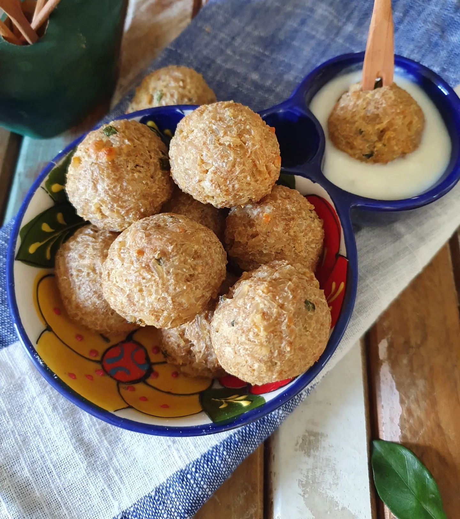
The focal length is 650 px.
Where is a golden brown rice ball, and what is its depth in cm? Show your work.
Pixel: (163, 271)
Edge pixels: (105, 298), (220, 244)
Size in pixels = √((220 - 105)² + (298 - 244)²) = 127 px
Actual size ≈ 4.3 cm
Distance = focal length × actual size / size in pixels = 650 × 4.3 / 127 = 22.0 cm
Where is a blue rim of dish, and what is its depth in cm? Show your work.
Pixel: (182, 429)
Edge pixels: (9, 302), (341, 333)
Size in pixels = √((341 - 9)² + (333 - 302)²) = 333 px
Actual size ≈ 11.7 cm
Distance = focal length × actual size / size in pixels = 650 × 11.7 / 333 = 22.8 cm
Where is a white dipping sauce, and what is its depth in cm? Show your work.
Pixel: (395, 170)
Edge pixels: (309, 107), (442, 173)
Size in pixels = √((442 - 309)² + (173 - 107)²) = 148 px
Actual size ≈ 6.4 cm
Distance = focal length × actual size / size in pixels = 650 × 6.4 / 148 = 28.1 cm
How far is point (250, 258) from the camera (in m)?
0.244
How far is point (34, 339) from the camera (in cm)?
23.3
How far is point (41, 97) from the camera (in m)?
0.286
